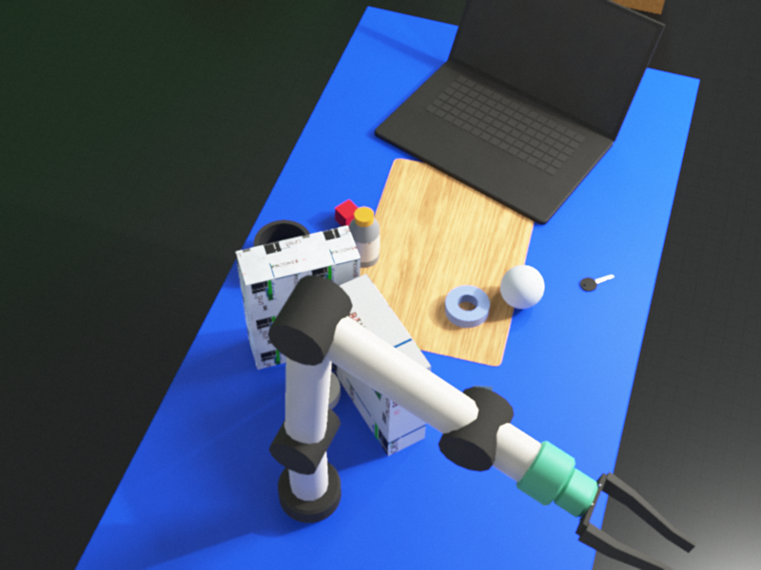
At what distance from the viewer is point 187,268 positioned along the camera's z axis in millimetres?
2896

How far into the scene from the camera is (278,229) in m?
1.74

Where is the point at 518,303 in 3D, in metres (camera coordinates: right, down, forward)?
(0.210, 0.028, 1.656)

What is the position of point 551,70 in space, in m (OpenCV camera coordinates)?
(0.300, -0.376, 1.920)

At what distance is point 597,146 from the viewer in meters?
1.89

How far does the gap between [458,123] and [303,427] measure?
804 millimetres

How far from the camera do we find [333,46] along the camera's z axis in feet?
11.27

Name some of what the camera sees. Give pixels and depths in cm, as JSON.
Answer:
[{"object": "key", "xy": [592, 283], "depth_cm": 172.3}]

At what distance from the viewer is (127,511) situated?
1.48m

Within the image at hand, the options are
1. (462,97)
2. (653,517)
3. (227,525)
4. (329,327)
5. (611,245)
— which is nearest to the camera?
(329,327)

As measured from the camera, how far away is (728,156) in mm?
3168

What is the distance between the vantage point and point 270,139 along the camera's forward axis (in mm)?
3186

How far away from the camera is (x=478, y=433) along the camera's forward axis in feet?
3.92

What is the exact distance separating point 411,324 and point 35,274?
154.1 cm

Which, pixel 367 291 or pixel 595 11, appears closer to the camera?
pixel 367 291

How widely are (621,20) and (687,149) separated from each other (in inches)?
56.79

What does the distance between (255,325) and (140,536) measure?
12.71 inches

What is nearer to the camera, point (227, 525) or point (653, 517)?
point (653, 517)
